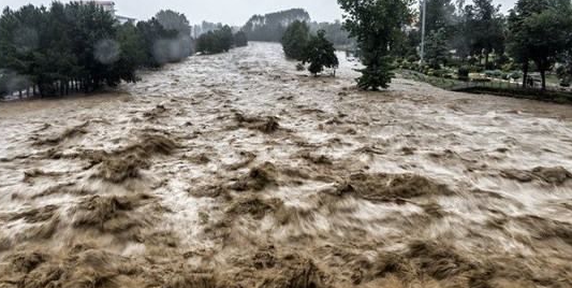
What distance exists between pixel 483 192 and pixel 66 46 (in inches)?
1461

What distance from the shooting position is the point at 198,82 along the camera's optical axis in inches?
1880

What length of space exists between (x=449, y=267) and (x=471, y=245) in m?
1.31

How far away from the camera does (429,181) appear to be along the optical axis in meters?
13.7

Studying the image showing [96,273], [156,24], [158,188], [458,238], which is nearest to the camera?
[96,273]

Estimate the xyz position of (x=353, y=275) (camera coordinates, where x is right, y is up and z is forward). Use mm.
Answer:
(1275, -2479, 8303)

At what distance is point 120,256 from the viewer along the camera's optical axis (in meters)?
9.02

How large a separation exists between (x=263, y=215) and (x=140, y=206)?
10.9ft

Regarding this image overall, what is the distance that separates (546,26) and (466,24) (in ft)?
129

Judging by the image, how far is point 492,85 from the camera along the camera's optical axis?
1622 inches

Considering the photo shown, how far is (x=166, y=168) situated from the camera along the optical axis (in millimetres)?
15346

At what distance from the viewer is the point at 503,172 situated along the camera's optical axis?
579 inches

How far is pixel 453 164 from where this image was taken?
51.5ft

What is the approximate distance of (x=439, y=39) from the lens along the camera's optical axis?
68373 millimetres

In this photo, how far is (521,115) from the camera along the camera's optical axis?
89.4 ft

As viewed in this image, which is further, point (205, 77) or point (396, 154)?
point (205, 77)

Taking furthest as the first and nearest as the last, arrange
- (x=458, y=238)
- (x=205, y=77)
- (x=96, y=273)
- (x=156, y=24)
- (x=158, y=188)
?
(x=156, y=24), (x=205, y=77), (x=158, y=188), (x=458, y=238), (x=96, y=273)

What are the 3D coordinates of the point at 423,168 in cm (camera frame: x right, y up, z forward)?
(475, -84, 1533)

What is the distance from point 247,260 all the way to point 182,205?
3630 millimetres

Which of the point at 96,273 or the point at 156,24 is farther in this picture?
the point at 156,24

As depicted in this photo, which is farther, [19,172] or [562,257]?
[19,172]

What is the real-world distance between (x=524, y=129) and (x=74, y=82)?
4032cm

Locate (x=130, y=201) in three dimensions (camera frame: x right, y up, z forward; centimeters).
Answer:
(-417, -154, 1187)
